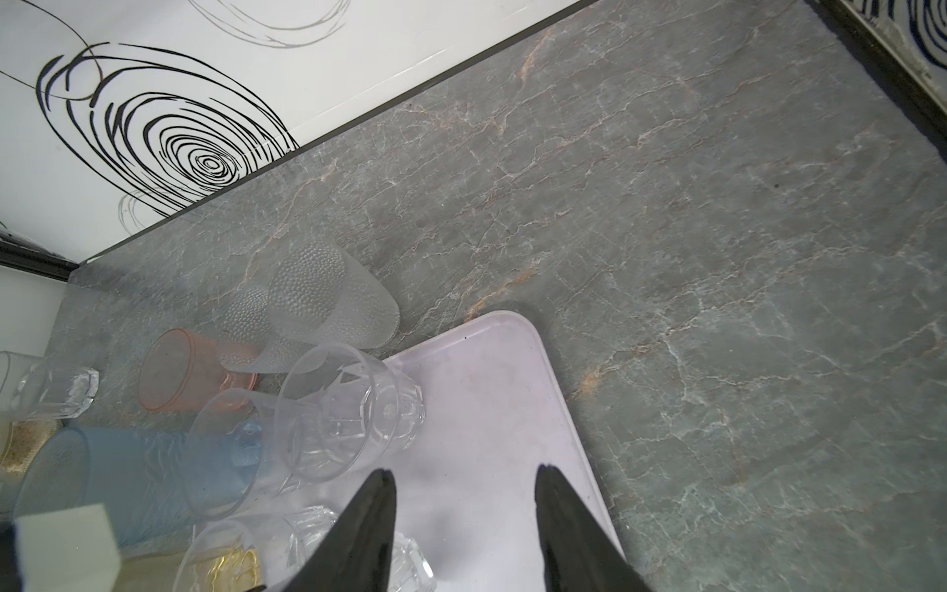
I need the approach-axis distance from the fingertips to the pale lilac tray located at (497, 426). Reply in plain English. Around 0.130 metres forward.
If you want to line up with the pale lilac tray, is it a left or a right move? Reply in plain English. Should be right.
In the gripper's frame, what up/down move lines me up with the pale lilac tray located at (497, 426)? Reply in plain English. The gripper should go 0.120 metres down.
